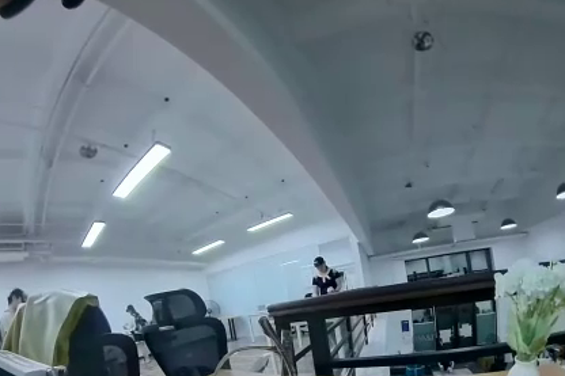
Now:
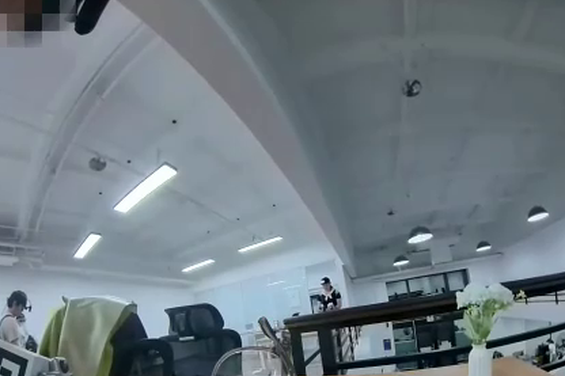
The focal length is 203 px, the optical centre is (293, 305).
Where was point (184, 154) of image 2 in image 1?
[179, 131]
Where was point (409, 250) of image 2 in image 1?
[429, 226]
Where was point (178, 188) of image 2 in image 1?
[178, 168]
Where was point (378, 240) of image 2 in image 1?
[396, 215]
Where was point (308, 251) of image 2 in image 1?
[322, 228]
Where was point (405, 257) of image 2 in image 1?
[425, 233]
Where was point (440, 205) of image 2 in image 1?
[463, 177]
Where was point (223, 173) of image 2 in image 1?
[225, 149]
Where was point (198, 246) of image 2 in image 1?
[208, 227]
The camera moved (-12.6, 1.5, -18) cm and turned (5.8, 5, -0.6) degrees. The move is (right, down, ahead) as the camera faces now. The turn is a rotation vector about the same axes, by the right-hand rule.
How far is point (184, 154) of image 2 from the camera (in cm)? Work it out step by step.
Match in image 1: (179, 131)
Lens distortion: too large to triangulate
Depth by eye ≈ 257.8 cm
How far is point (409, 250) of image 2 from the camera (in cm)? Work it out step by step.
Match in image 1: (429, 226)
Lens distortion: too large to triangulate
Depth by eye ≈ 577.5 cm
